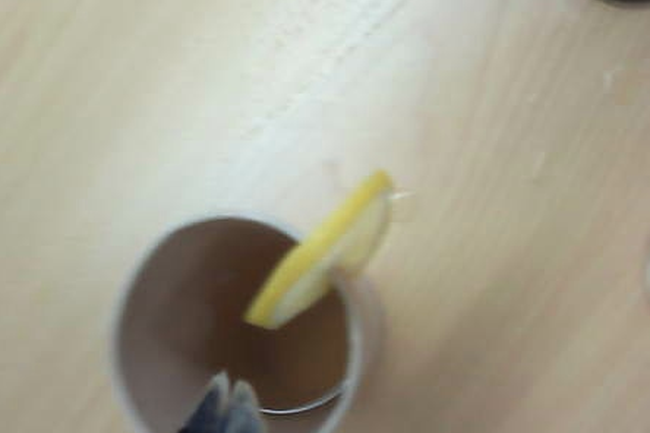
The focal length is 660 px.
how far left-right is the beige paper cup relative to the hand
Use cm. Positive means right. -3.1
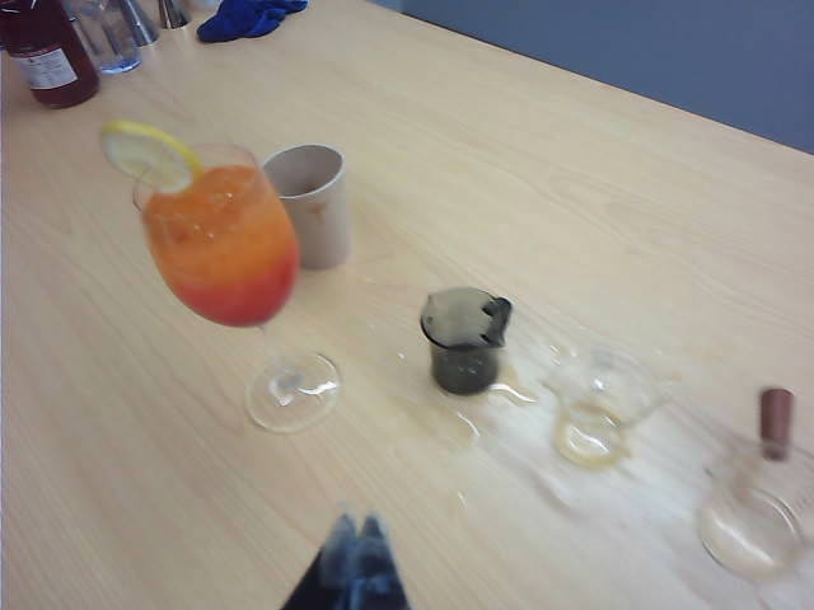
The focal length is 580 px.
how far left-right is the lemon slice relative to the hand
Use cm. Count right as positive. -13.6
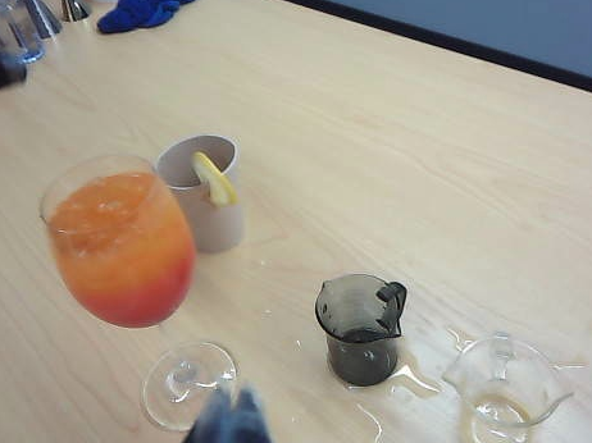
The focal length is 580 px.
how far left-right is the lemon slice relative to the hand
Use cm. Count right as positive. -5.3
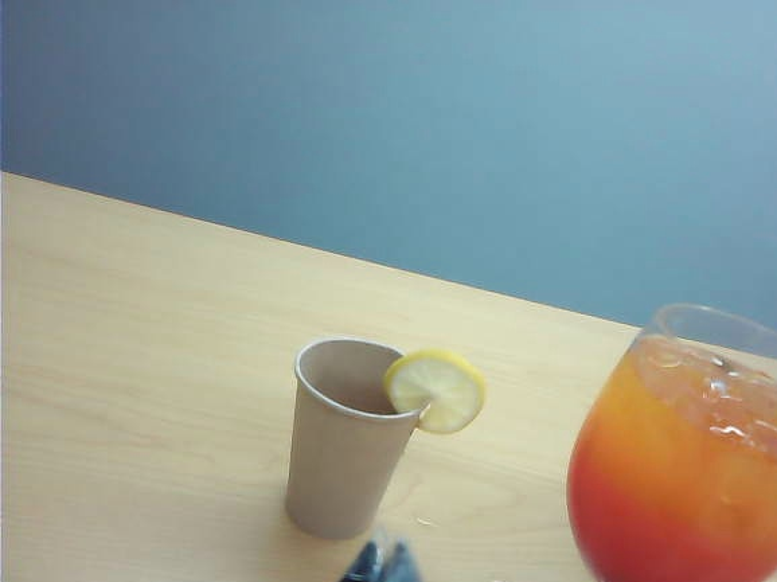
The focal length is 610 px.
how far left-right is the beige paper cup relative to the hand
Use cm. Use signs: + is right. -3.7
